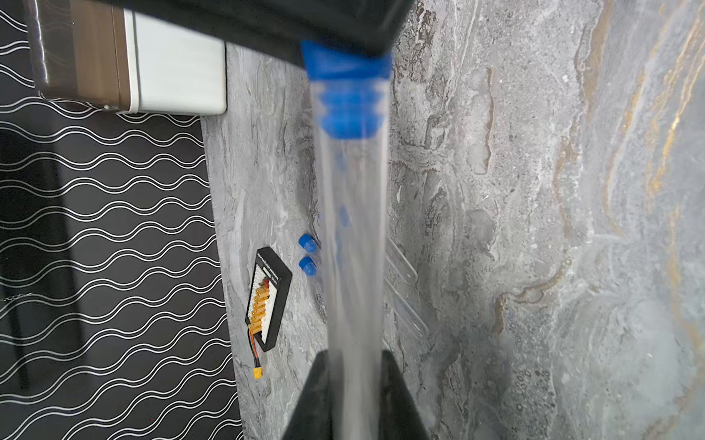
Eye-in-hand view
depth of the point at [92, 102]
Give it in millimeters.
About 364 millimeters
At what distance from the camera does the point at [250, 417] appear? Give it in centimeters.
About 57 centimeters
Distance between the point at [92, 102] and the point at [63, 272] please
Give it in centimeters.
About 28 centimeters
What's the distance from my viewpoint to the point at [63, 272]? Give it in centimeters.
About 47 centimeters
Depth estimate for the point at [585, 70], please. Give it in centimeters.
About 15 centimeters
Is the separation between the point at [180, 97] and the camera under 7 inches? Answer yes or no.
No
